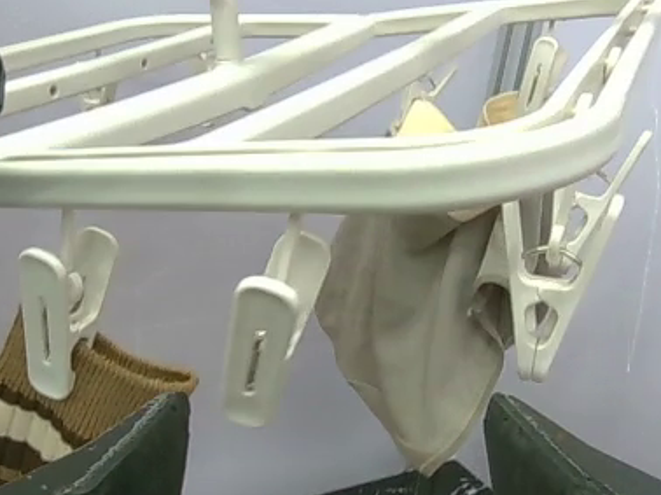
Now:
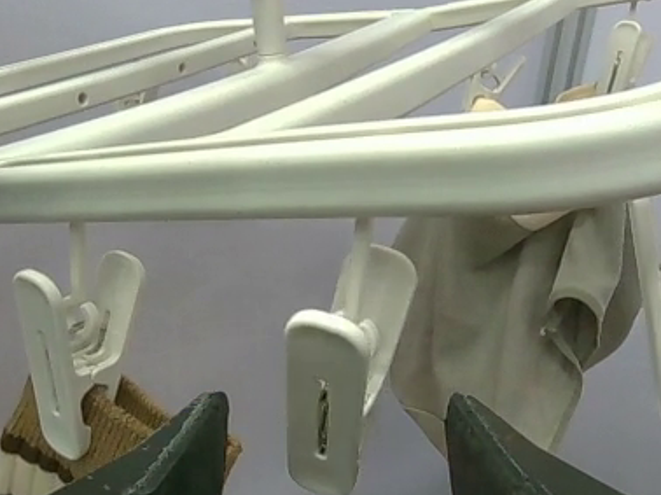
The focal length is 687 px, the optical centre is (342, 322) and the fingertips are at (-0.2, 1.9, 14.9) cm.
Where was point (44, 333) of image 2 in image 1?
[45, 299]
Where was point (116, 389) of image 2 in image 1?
[92, 342]
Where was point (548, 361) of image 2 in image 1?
[474, 338]
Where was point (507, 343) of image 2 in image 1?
[439, 322]
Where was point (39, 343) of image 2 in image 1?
[37, 307]
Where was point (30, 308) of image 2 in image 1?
[34, 279]
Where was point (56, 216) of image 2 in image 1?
[48, 203]
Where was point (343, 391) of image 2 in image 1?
[274, 341]
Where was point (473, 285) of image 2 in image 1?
[409, 270]
